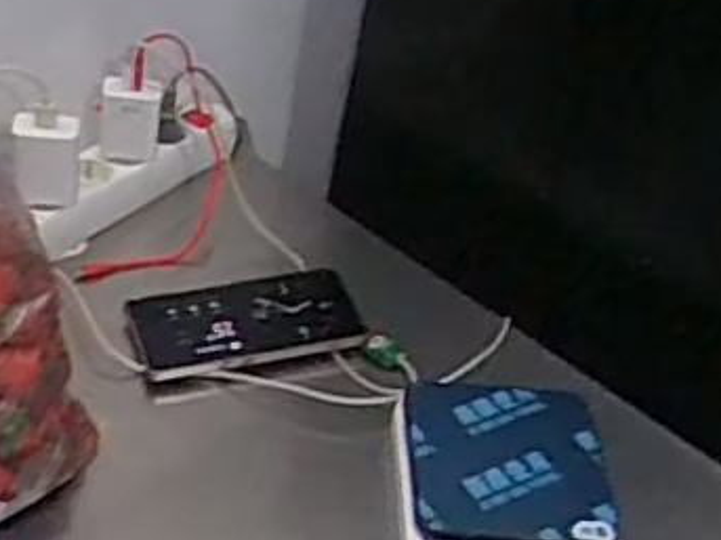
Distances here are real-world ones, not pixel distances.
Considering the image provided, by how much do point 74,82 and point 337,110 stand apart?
0.782ft

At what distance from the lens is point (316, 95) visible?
3.416ft

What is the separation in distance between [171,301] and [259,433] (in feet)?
0.402

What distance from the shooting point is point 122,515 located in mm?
723

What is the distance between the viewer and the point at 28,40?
36.89 inches

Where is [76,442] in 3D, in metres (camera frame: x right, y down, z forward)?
(-0.172, 0.104, 0.700)

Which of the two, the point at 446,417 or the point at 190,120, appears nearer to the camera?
the point at 446,417

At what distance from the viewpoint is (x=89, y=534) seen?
70.6 centimetres

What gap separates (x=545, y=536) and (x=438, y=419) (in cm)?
10.3

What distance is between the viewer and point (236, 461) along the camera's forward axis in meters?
0.777

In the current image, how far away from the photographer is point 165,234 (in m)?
0.903

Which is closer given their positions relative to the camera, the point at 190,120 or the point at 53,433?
the point at 53,433

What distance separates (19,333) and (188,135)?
0.361 metres

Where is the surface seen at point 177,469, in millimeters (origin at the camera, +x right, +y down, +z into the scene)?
(-119, 131, 761)

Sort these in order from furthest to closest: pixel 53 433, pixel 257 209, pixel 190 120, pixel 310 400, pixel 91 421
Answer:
pixel 190 120 → pixel 257 209 → pixel 310 400 → pixel 91 421 → pixel 53 433

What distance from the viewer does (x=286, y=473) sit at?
2.556 feet

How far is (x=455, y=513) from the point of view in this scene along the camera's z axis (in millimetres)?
730

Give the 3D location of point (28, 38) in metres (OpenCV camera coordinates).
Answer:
(-0.266, -0.186, 0.934)

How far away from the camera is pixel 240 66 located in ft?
3.123

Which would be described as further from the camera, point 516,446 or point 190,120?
point 190,120

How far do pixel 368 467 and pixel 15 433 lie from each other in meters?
0.252

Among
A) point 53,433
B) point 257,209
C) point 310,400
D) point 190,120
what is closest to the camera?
point 53,433

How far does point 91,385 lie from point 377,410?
0.198m
